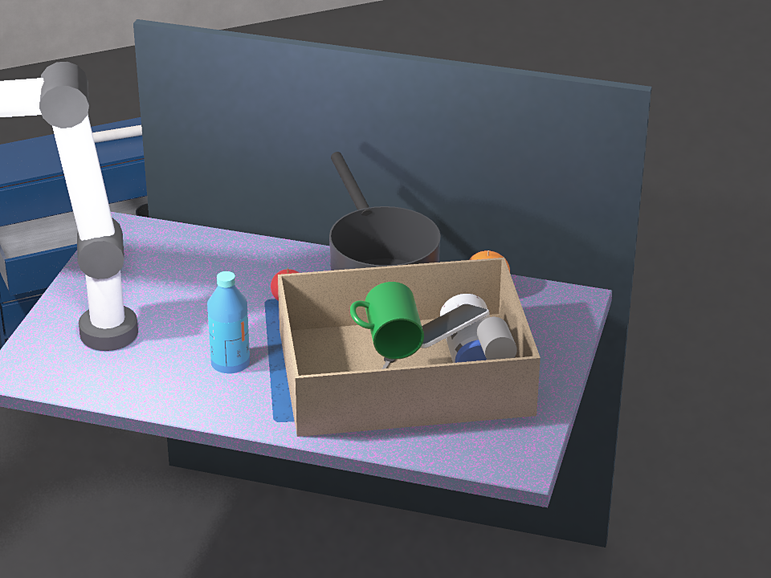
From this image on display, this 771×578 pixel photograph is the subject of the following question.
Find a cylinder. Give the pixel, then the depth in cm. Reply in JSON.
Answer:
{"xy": [496, 339], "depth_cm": 296.2}

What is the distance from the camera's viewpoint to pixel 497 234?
11.792 feet

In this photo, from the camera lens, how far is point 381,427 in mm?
2986

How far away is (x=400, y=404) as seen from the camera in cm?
296.5

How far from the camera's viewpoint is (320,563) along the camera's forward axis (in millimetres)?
3921

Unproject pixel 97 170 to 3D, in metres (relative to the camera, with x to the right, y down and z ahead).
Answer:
(-0.476, -0.196, 3.001)

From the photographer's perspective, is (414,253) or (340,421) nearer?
(340,421)

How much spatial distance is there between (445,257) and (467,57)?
7.678 ft

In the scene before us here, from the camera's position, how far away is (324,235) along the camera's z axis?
12.176 ft

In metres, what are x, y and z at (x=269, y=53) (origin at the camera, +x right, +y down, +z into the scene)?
(-0.224, -0.455, 3.509)

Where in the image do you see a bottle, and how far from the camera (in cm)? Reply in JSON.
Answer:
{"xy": [228, 326], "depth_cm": 305.7}

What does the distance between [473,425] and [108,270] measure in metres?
0.672

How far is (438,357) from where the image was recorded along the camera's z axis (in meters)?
3.148

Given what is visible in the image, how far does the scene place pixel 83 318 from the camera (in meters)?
3.186

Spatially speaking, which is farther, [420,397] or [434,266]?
[434,266]

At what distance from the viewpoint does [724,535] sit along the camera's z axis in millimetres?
4001

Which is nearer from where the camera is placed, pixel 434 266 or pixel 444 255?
pixel 434 266

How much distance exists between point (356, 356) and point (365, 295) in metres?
0.114

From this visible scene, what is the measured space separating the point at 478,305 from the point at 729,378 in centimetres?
151.3
